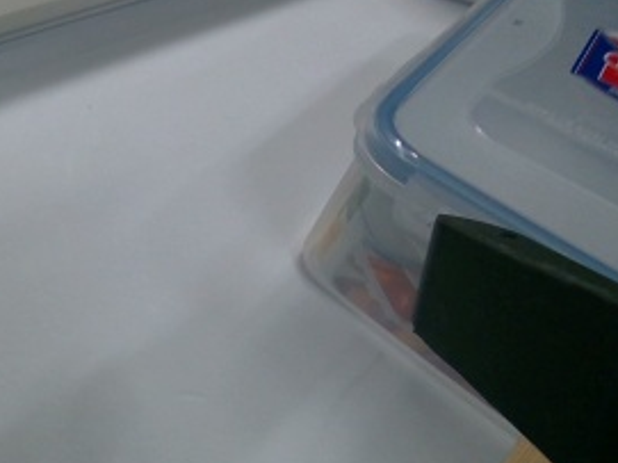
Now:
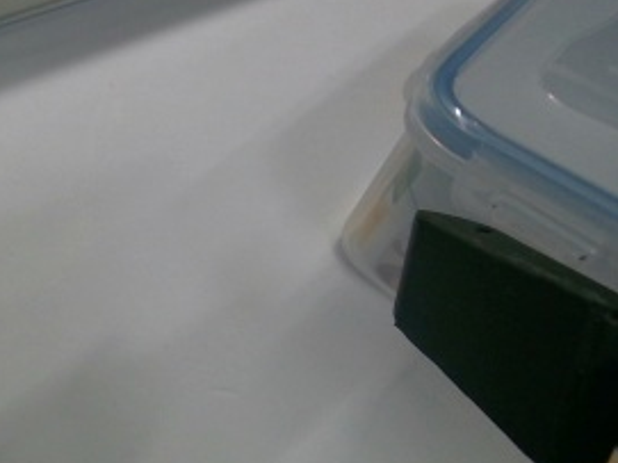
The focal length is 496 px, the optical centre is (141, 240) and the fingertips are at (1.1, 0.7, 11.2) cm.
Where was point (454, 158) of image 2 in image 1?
[395, 183]
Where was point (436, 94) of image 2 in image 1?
[380, 126]
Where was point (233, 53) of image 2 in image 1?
[205, 77]
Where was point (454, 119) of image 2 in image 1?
[395, 149]
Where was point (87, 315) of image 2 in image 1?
[64, 325]
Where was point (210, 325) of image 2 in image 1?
[181, 333]
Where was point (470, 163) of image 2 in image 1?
[408, 187]
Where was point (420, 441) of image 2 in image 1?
[377, 438]
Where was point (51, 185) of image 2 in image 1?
[32, 202]
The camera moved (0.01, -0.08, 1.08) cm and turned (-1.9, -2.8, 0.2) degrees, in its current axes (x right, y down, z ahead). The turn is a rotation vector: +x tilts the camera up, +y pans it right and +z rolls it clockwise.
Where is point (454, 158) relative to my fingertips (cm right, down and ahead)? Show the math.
In image 1: (395, 183)
Lens distortion: small, but the point shifts too little to triangulate reliably
Estimated depth ≈ 12.4 cm
Right of the camera = (x - centre x) · depth / focal length = (454 - 141) · 12.4 / 496 = 7.8 cm
Down from the camera = (y - centre y) · depth / focal length = (158 - 240) · 12.4 / 496 = -2.1 cm
From the fingertips = (right, down, depth) - fingertips = (7.8, -2.1, 12.4) - (1.1, 0.7, 11.2) = (6.7, -2.8, 1.2) cm
Between the fingers? no
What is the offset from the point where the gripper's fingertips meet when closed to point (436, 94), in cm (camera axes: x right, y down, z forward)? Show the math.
In image 1: (380, 126)
Lens distortion: small, but the point shifts too little to triangulate reliably
Estimated depth ≈ 12.5 cm
Right of the camera = (x - centre x) · depth / focal length = (436 - 141) · 12.5 / 496 = 7.4 cm
Down from the camera = (y - centre y) · depth / focal length = (94 - 240) · 12.5 / 496 = -3.7 cm
From the fingertips = (right, down, depth) - fingertips = (7.4, -3.7, 12.5) - (1.1, 0.7, 11.2) = (6.3, -4.4, 1.3) cm
Between the fingers? no
